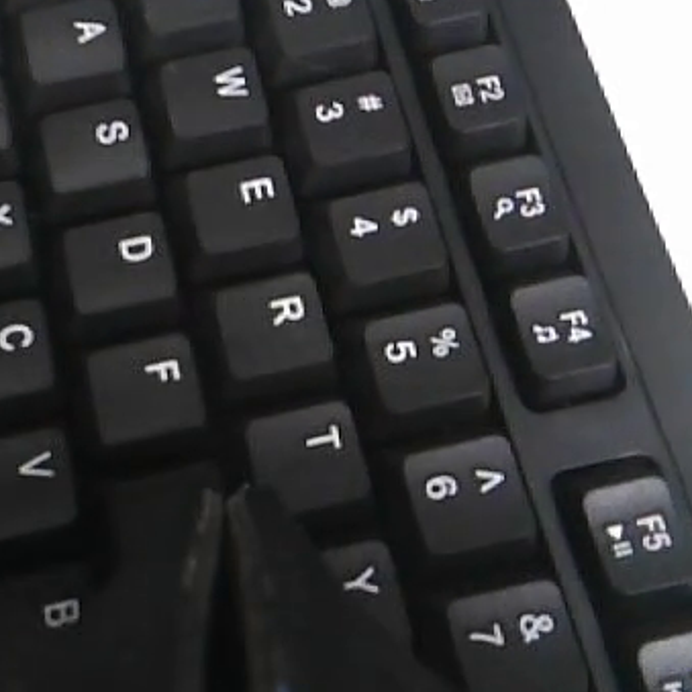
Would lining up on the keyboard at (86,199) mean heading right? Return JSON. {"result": false}
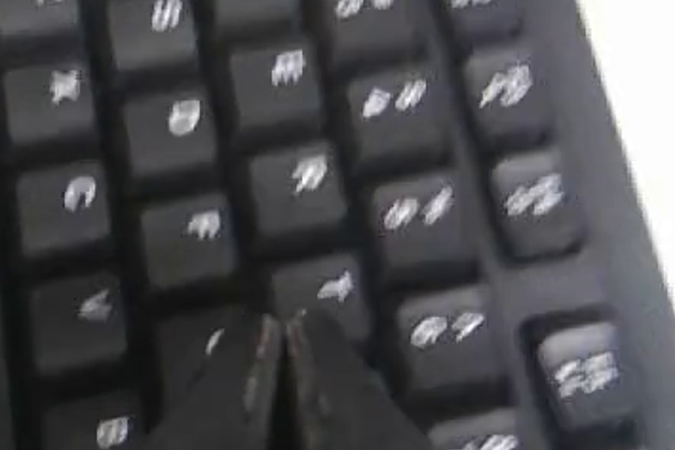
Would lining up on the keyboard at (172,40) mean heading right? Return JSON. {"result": false}
